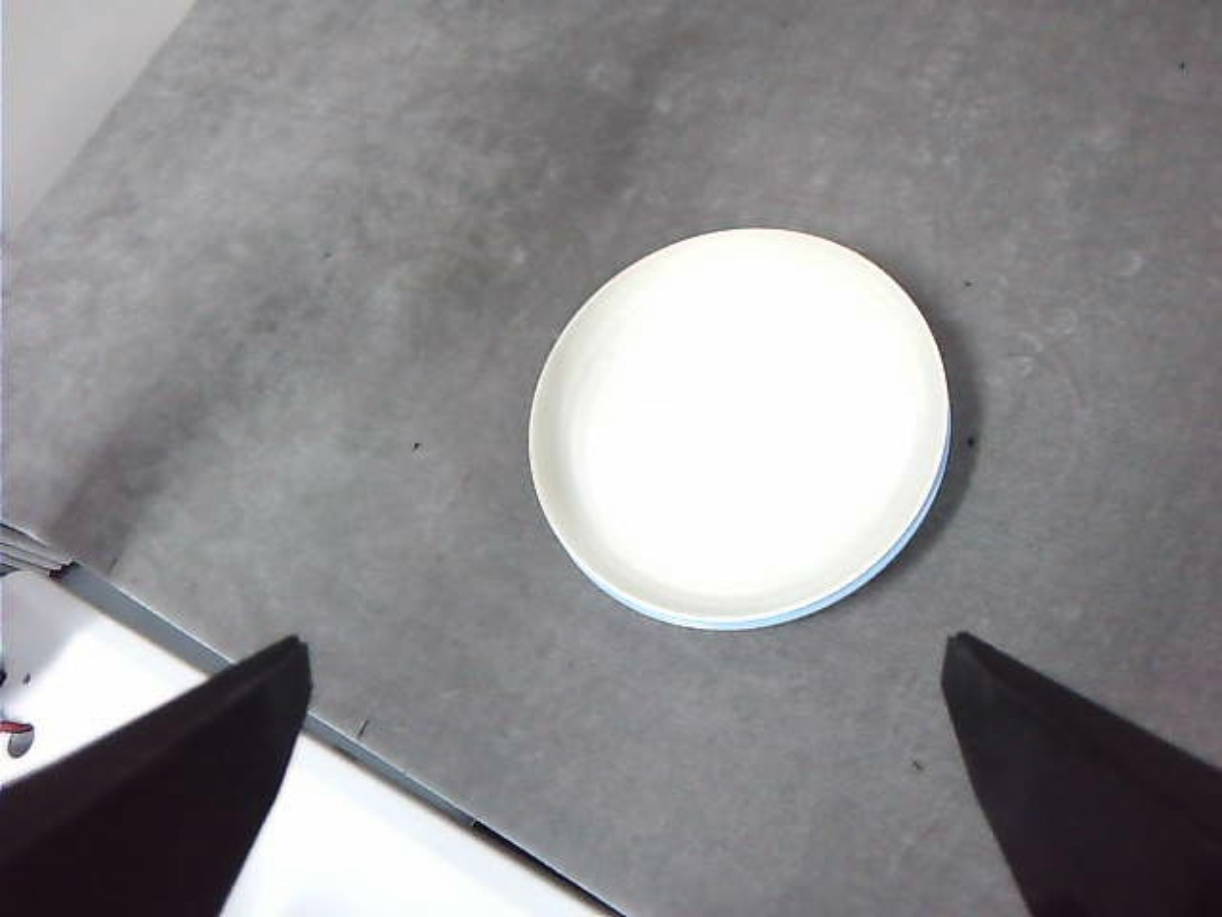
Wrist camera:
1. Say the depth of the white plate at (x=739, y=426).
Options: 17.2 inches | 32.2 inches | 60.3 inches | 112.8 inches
17.2 inches
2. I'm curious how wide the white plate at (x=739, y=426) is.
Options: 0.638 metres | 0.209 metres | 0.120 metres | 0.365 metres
0.209 metres
